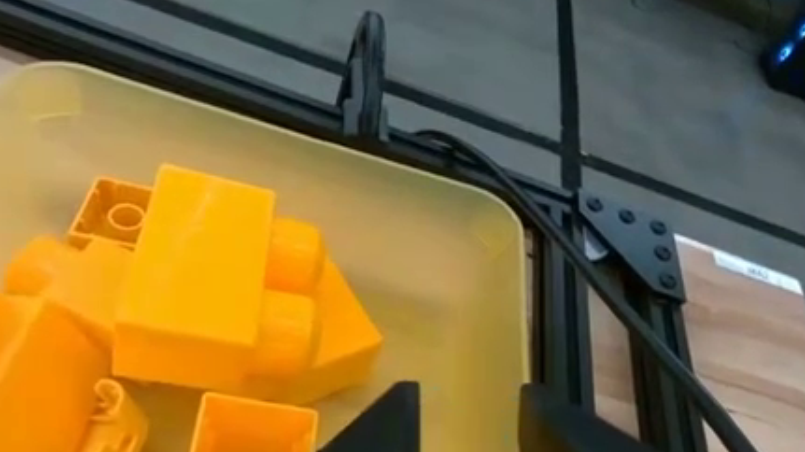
Input: Scanning sideways across the image, starting from which edge, left or right, would the yellow bricks at (193, 282) turn up later? Format: JSON
Output: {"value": "right"}
Input: Would turning the camera left reduce the error in centring the yellow bricks at (193, 282)? Format: JSON
Output: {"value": "yes"}
